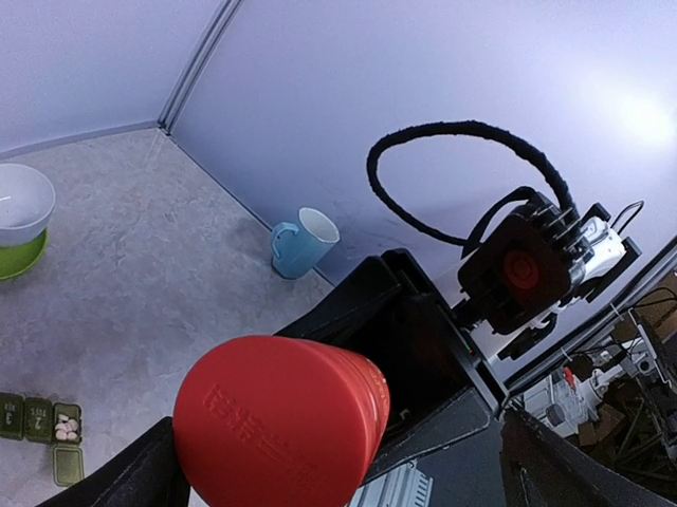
<question>Which is closer to where the photo was taken from, the light blue mug at [304, 241] or the white bowl at [19, 201]?</question>
<answer>the white bowl</answer>
<question>Tell me the distance from the viewpoint to the green plate at [16, 259]. No need to be exact.</question>
<answer>33 cm</answer>
<question>If I drew a straight line from the green plate at [16, 259] to the light blue mug at [304, 241], how long would it be? No need to be exact.</question>
<answer>42 cm</answer>
<question>which one closer to camera, the spot at [106, 111] or the spot at [292, 392]?</question>
<answer>the spot at [292, 392]</answer>
<question>Estimate the distance between the camera and the spot at [106, 149]. No need to be exact.</question>
<answer>57 cm</answer>
<question>Please report the distance between the lens and the spot at [50, 302]. No need to be exact.</question>
<answer>34 cm</answer>
<question>Of the spot at [255, 462] and the spot at [645, 167], which one is farther from the camera?</question>
<answer>the spot at [645, 167]</answer>
